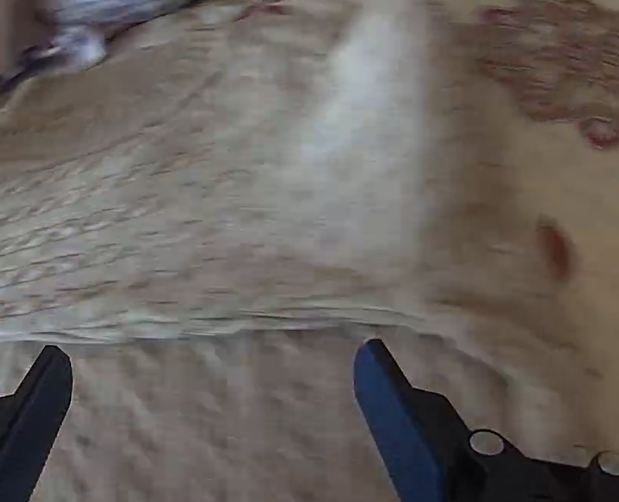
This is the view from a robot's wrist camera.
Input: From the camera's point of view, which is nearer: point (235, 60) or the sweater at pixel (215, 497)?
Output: the sweater at pixel (215, 497)
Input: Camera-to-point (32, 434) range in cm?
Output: 7.6 cm
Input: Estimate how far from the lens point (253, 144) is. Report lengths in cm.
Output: 20.0 cm
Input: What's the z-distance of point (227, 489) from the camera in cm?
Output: 13.7 cm
